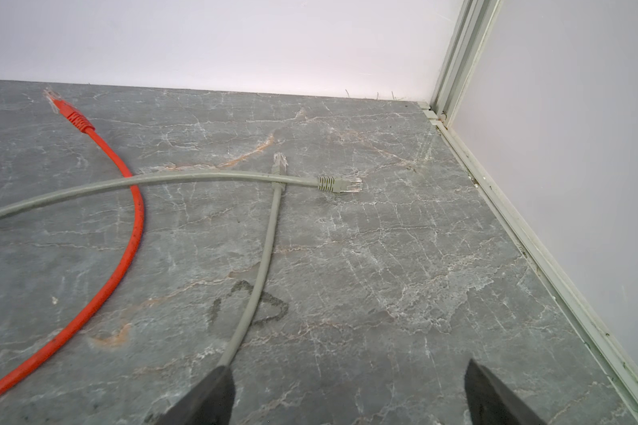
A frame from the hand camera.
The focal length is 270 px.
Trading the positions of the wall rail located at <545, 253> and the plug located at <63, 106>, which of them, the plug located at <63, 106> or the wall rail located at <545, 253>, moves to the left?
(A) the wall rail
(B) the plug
A
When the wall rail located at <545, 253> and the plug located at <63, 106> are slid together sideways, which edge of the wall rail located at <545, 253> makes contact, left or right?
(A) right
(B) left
B
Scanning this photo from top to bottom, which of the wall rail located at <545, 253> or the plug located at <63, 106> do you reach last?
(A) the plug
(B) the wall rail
B
